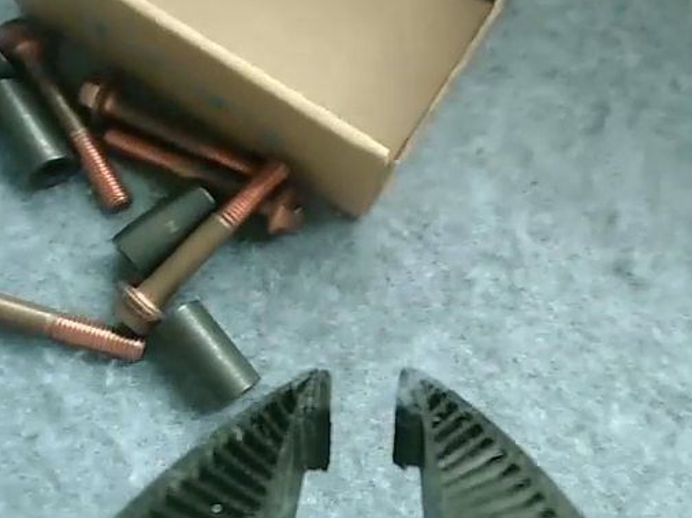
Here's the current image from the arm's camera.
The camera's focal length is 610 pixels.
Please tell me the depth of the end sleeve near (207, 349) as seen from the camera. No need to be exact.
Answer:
20 cm.
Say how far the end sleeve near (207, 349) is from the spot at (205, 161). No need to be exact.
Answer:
7 cm.
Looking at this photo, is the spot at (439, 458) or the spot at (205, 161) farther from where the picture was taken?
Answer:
The spot at (205, 161).
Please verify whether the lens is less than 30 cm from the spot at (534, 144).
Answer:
Yep.
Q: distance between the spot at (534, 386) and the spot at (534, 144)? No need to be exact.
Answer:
10 cm.
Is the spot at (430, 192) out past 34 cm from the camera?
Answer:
Nope.
